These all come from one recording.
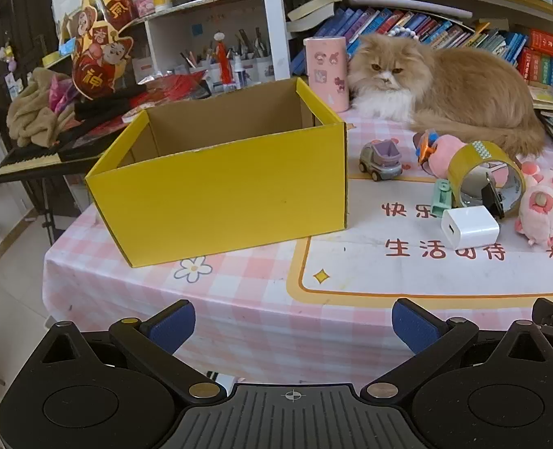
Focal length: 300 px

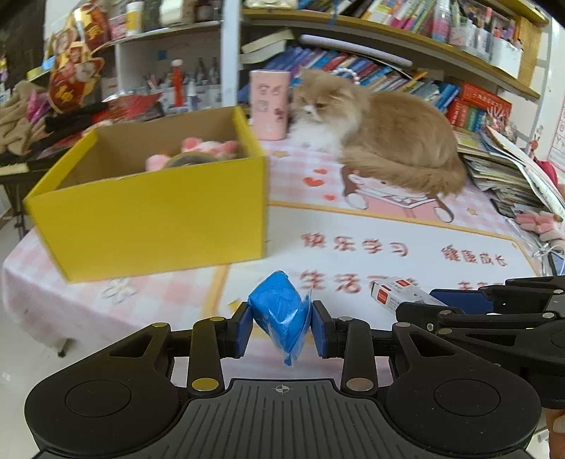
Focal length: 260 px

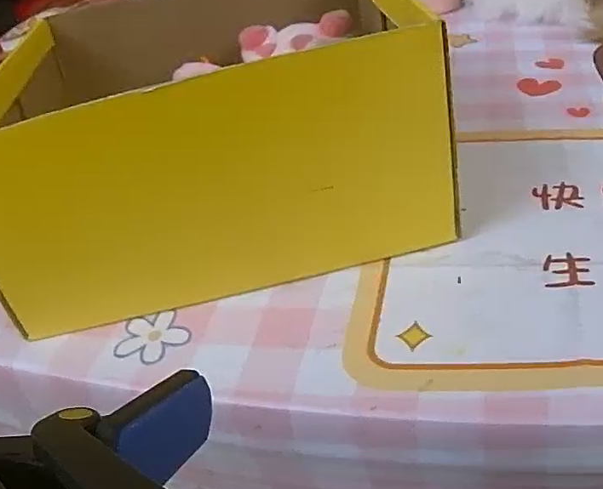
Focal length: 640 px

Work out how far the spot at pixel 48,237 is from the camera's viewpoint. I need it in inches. 11.2 in.
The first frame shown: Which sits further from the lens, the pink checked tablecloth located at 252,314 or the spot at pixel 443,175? The spot at pixel 443,175.
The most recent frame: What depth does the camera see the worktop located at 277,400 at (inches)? 10.3 in.
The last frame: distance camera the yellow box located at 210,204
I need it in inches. 11.2 in.
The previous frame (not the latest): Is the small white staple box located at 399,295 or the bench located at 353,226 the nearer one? The small white staple box.
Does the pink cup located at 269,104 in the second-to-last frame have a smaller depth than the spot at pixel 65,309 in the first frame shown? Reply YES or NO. NO.
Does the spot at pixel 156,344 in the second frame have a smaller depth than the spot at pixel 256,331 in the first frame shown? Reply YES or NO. YES.
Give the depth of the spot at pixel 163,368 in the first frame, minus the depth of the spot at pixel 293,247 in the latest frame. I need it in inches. -9.3 in.
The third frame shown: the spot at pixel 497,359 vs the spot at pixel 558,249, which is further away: The spot at pixel 558,249.
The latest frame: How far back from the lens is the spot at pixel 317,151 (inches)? 10.9 in.
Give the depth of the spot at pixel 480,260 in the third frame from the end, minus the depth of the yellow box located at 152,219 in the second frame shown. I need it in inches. 1.5 in.
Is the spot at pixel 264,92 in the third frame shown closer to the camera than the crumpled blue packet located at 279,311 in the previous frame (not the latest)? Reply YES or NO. NO.
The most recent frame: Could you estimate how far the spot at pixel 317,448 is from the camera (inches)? 10.4 in.
